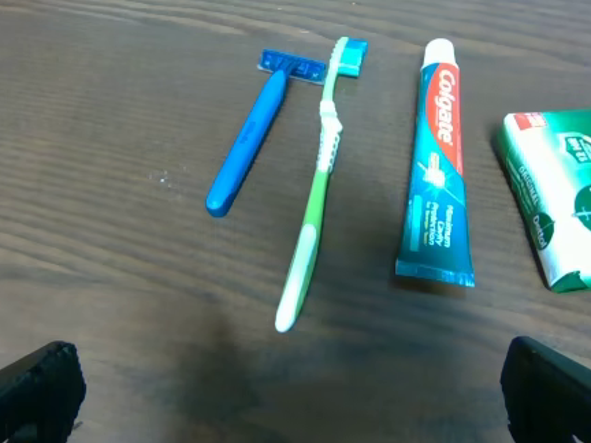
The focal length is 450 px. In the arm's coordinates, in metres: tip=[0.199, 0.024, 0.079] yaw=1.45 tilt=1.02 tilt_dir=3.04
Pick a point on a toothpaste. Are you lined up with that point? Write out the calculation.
Toothpaste: at (434, 259)
Going straight down, the gripper lands at: (282, 419)
Error right in the picture ~ 0.067 m
Error up in the picture ~ 0.064 m
Picture right, in the arm's axes = (cos(yaw), sin(yaw)) = (cos(1.45), sin(1.45)) = (0.121, 0.993)
Picture up, in the arm's axes = (-sin(yaw), cos(yaw)) = (-0.993, 0.121)
Move = error right * picture right + error up * picture up = 0.067 * (0.121, 0.993) + 0.064 * (-0.993, 0.121) = (-0.055, 0.074) m
New position = tip + move = (0.199, 0.024) + (-0.055, 0.074) = (0.144, 0.098) m
Length of the move = sqrt((-0.055)**2 + 0.074**2) = 0.092 m
Lined up (within 0.02 m)? 0.092 >= 0.02, so no
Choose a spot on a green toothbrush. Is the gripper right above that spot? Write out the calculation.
Green toothbrush: at (349, 52)
Going straight down, the gripper lands at: (282, 419)
Error right in the picture ~ 0.039 m
Error up in the picture ~ 0.198 m
Picture right, in the arm's axes = (cos(yaw), sin(yaw)) = (cos(1.45), sin(1.45)) = (0.121, 0.993)
Picture up, in the arm's axes = (-sin(yaw), cos(yaw)) = (-0.993, 0.121)
Move = error right * picture right + error up * picture up = 0.039 * (0.121, 0.993) + 0.198 * (-0.993, 0.121) = (-0.192, 0.063) m
New position = tip + move = (0.199, 0.024) + (-0.192, 0.063) = (0.007, 0.087) m
Length of the move = sqrt((-0.192)**2 + 0.063**2) = 0.202 m
Lined up (within 0.02 m)? 0.202 >= 0.02, so no
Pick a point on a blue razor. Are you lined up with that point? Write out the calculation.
Blue razor: at (287, 67)
Going straight down, the gripper lands at: (282, 419)
Error right in the picture ~ 0.002 m
Error up in the picture ~ 0.189 m
Picture right, in the arm's axes = (cos(yaw), sin(yaw)) = (cos(1.45), sin(1.45)) = (0.121, 0.993)
Picture up, in the arm's axes = (-sin(yaw), cos(yaw)) = (-0.993, 0.121)
Move = error right * picture right + error up * picture up = 0.002 * (0.121, 0.993) + 0.189 * (-0.993, 0.121) = (-0.187, 0.025) m
New position = tip + move = (0.199, 0.024) + (-0.187, 0.025) = (0.012, 0.049) m
Length of the move = sqrt((-0.187)**2 + 0.025**2) = 0.189 m
Lined up (within 0.02 m)? 0.189 >= 0.02, so no
